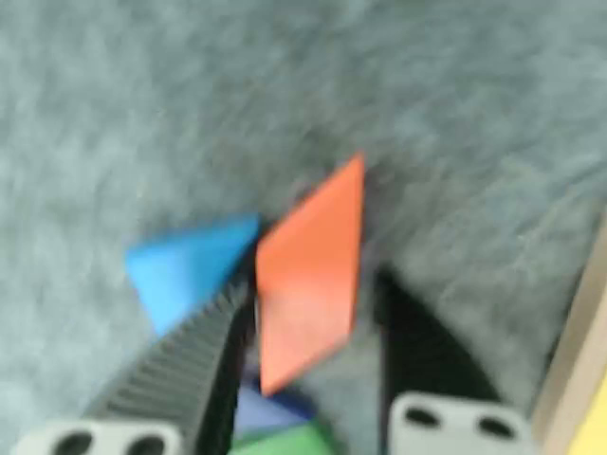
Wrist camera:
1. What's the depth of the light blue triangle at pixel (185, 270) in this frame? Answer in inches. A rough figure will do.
about 4 in
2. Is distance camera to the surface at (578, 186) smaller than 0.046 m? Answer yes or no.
no
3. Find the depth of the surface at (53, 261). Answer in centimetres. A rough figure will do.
about 11 cm
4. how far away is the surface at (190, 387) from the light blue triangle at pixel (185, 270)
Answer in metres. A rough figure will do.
about 0.03 m
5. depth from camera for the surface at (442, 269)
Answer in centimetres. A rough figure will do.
about 11 cm
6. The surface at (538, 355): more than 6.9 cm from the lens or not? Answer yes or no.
yes
